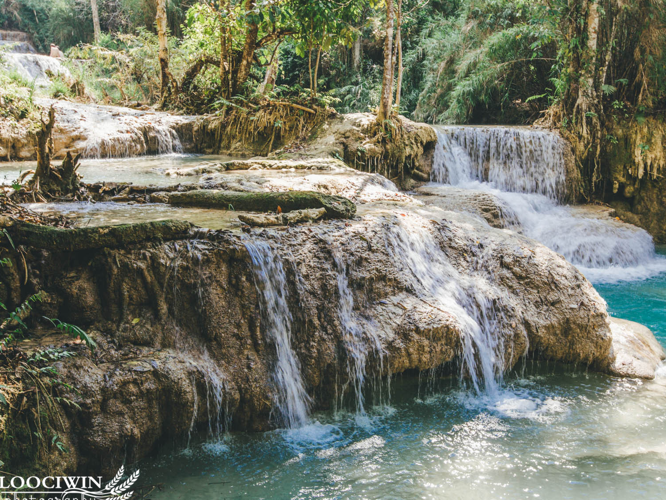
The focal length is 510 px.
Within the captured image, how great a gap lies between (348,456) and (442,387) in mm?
1417

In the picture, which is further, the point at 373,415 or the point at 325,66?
the point at 325,66

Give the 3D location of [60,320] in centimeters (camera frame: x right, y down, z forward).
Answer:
(-190, 49, 368)

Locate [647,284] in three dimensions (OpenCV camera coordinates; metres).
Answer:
(5.22, 0.58, 8.10)

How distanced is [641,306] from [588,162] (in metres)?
4.99

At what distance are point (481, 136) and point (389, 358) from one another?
7954 millimetres

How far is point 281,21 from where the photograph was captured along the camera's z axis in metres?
10.3

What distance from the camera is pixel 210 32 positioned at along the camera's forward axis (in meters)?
11.6

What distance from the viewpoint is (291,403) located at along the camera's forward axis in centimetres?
418

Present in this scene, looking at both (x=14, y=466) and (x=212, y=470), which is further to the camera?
(x=212, y=470)

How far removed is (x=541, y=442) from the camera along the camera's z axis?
392cm

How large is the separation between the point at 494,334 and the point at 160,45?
1128cm

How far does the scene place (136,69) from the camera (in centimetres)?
1868

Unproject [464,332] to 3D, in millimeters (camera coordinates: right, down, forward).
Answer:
(1255, 781, 4746)

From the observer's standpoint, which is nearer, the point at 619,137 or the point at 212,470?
the point at 212,470

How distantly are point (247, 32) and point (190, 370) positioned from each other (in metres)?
9.33

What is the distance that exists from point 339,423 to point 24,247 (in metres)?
2.69

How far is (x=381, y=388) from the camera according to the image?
4.58 m

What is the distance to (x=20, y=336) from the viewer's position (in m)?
3.41

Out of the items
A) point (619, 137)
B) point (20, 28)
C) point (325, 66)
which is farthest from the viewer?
point (20, 28)

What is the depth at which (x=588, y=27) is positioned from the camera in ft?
35.4

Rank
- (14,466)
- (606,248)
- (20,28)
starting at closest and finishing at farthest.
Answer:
(14,466)
(606,248)
(20,28)

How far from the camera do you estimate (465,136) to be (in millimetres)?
11178
